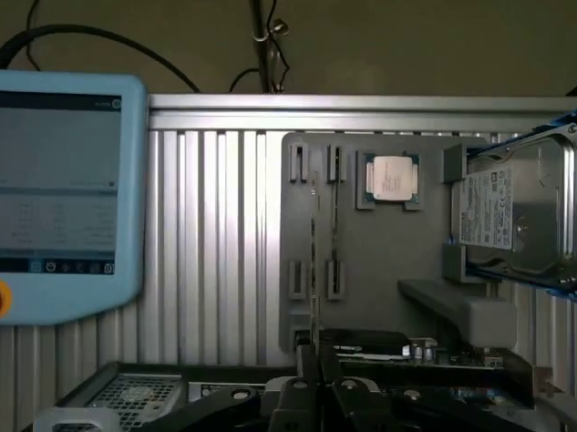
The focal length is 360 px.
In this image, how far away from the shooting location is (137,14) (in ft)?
4.029

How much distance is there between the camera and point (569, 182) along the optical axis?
212 millimetres

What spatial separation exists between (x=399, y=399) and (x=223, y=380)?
27.9 cm

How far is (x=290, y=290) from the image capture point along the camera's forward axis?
334mm

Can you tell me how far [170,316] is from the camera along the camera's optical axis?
0.356 meters

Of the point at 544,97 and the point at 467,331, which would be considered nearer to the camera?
the point at 467,331

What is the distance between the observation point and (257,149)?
365 mm

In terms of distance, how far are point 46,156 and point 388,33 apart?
1.222 meters

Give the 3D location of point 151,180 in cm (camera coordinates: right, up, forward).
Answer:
(-13.6, 3.5, 35.7)

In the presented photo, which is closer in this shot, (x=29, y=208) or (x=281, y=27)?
(x=29, y=208)

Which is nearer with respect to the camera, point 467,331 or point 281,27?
point 467,331

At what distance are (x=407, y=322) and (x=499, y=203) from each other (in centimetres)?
14.6

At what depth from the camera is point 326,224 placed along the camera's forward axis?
0.354 m

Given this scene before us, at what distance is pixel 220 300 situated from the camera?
35.9cm

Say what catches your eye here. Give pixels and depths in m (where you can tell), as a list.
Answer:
- blue-edged pendant screen (60, 198): 0.322 m
- hard drive (516, 217): 0.254 m
- grey parts tray (389, 262): 0.355 m
- ram (315, 272)
- processor chip (391, 177): 0.344 m

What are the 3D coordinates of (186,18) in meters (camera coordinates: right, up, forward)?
(-0.351, 0.678, 1.229)

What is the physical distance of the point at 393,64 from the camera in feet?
4.046

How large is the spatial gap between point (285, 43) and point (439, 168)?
103.2 cm
